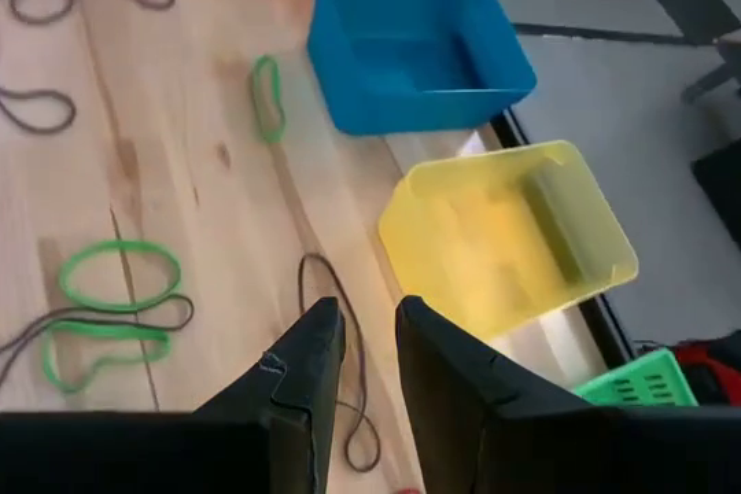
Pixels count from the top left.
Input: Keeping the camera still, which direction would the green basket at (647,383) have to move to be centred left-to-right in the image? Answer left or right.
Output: left
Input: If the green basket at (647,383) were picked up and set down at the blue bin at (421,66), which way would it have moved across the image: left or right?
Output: left
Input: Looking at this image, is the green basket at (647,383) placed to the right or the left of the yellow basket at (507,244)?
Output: right
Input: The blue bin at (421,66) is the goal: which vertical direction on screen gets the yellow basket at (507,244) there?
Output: up
